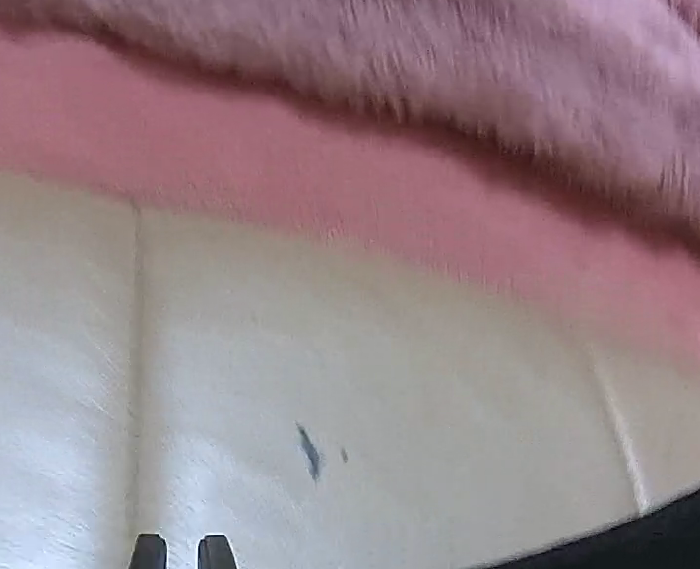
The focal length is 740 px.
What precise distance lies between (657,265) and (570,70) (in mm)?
131

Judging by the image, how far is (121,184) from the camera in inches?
10.06

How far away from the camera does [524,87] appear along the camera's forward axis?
1.090ft

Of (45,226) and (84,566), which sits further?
(45,226)

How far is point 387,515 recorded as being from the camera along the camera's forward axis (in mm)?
216

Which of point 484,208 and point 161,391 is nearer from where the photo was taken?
point 161,391

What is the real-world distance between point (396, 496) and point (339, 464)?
0.84 inches

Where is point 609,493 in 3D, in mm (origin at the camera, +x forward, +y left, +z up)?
(272, -106, -78)

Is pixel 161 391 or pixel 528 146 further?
pixel 528 146

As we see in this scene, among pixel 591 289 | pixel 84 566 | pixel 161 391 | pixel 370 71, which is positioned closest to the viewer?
pixel 84 566

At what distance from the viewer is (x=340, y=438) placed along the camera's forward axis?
0.226 metres

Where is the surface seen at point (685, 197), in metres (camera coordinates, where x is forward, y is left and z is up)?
(0.392, -0.196, 0.054)

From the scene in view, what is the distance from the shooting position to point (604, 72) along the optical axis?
350 mm

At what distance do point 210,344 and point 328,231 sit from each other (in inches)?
3.37

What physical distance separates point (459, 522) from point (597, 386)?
0.381ft

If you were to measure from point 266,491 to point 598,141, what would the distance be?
0.251m

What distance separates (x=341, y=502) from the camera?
211mm

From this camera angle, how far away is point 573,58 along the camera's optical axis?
0.341 metres

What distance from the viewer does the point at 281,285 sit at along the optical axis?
25.8 cm

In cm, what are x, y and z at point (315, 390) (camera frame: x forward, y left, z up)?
(23.4, 1.1, -3.4)

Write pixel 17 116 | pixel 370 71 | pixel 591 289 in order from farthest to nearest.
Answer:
pixel 591 289 > pixel 370 71 > pixel 17 116

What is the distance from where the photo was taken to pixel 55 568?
158 mm

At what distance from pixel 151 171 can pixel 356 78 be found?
0.101 m
